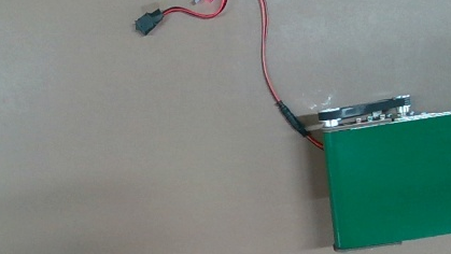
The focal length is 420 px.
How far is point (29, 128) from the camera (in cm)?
57.7
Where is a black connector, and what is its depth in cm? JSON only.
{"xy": [145, 24], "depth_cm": 54.0}
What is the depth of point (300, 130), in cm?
56.3
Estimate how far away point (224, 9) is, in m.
0.547
